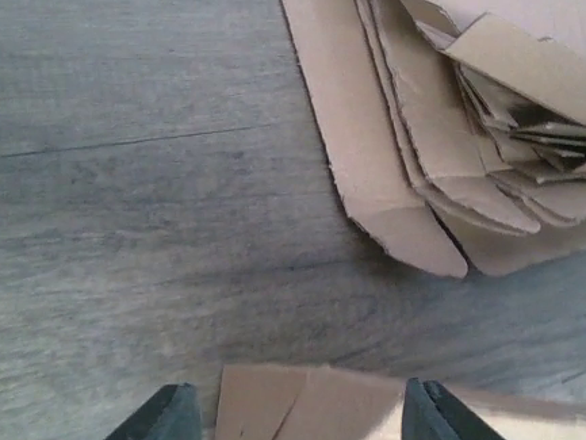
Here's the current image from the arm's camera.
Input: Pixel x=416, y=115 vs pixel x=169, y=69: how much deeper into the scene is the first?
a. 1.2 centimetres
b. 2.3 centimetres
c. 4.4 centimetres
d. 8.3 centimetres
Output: c
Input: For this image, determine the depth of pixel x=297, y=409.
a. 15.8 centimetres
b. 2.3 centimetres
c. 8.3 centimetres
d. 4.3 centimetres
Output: a
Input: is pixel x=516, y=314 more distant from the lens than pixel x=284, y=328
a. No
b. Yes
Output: b
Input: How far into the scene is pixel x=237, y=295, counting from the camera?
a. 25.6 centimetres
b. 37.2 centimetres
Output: a
